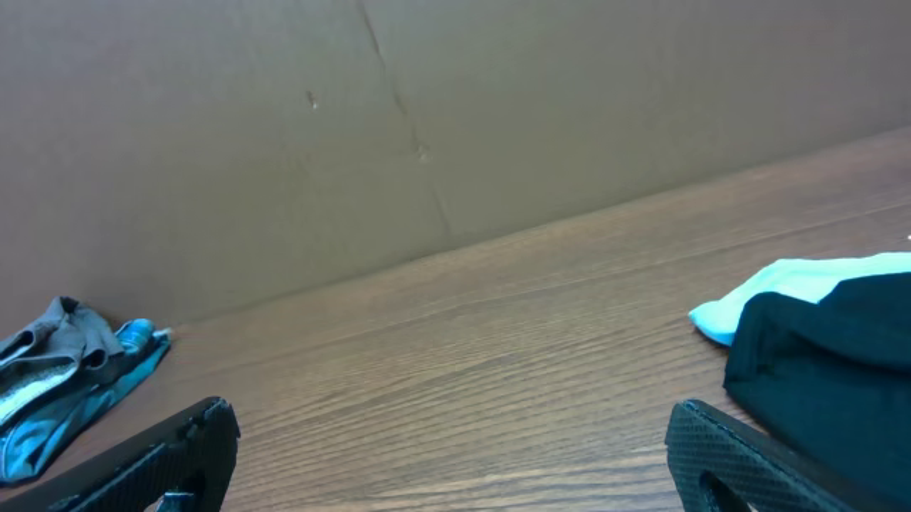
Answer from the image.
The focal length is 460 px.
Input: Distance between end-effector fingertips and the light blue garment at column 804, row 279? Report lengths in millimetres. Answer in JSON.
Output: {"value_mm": 387}
